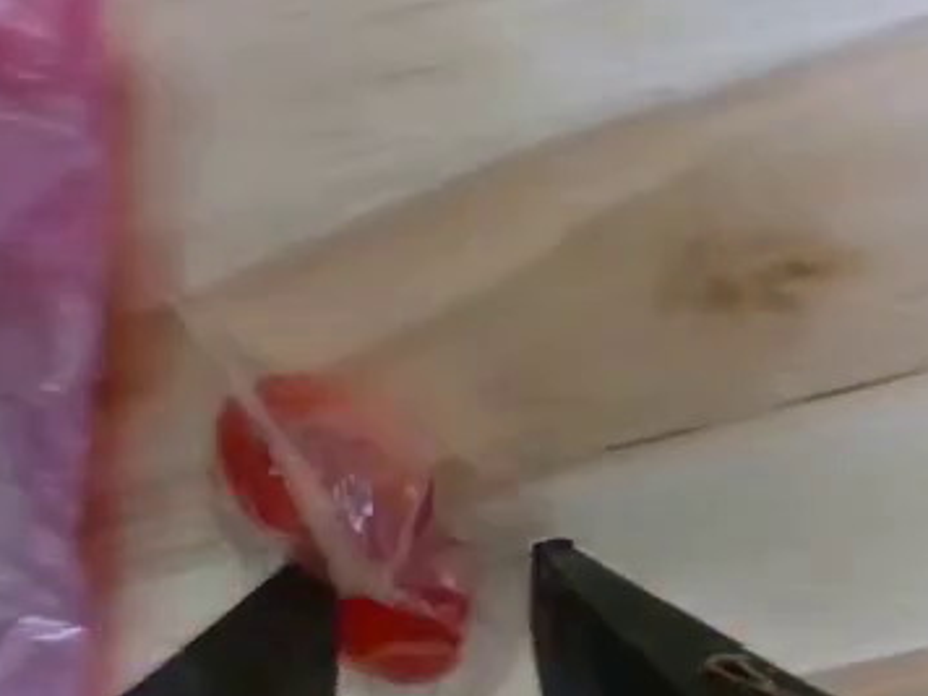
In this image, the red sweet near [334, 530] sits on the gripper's left.
